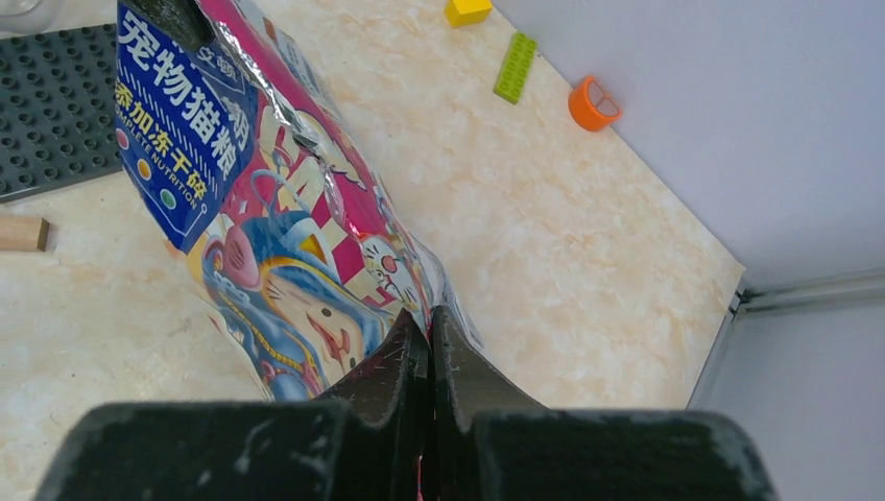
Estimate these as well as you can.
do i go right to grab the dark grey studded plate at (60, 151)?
No.
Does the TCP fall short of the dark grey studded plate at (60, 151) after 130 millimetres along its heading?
Yes.
